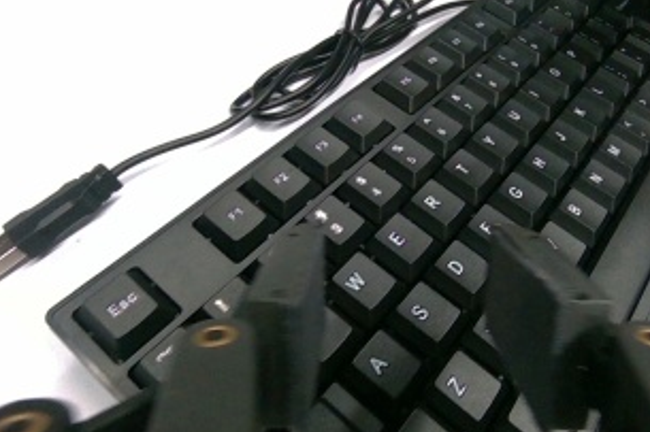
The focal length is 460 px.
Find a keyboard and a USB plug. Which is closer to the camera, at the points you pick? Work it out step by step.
Keyboard: pixel (546, 120), depth: about 18.2 cm
USB plug: pixel (35, 230), depth: about 13.7 cm
Depths: 13.7 < 18.2
Answer: USB plug
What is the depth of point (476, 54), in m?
0.198
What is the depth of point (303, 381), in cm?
7.4
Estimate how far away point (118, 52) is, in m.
0.200
